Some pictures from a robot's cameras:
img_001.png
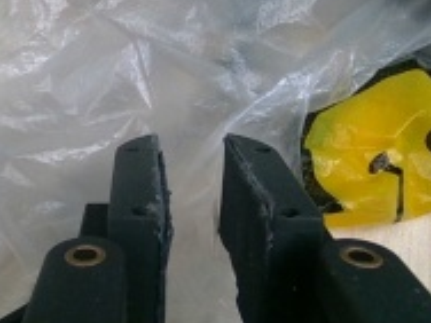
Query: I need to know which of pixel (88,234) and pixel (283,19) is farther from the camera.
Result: pixel (283,19)
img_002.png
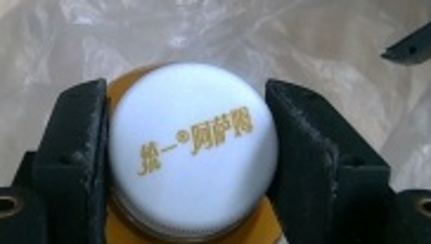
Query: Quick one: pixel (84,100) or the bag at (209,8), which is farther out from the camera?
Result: bag at (209,8)
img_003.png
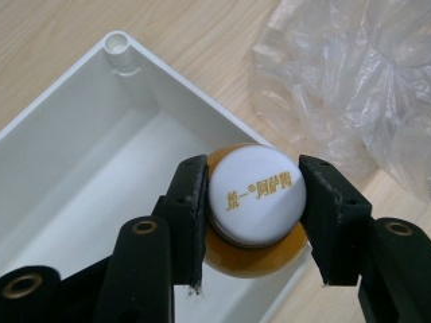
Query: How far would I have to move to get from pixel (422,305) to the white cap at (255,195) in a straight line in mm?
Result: 49
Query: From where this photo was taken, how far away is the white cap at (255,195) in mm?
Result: 89
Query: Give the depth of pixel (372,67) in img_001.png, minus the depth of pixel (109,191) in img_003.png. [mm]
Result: -113
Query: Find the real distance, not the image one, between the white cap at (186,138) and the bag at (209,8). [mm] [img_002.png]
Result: 231
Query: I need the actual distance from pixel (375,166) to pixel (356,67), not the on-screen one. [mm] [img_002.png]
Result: 269
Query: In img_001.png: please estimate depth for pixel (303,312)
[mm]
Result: 80
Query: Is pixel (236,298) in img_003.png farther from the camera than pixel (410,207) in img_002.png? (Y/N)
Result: Y
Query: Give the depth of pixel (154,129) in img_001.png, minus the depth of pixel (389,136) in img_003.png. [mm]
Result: -70
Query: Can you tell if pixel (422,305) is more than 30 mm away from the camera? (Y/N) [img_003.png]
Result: Y
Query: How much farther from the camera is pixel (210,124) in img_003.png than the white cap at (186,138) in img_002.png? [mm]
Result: 126
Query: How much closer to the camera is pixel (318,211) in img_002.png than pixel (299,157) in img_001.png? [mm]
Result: 43
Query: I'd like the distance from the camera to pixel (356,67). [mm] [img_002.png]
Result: 335
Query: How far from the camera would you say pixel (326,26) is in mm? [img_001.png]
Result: 142
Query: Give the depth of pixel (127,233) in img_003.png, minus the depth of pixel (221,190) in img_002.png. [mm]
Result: -23
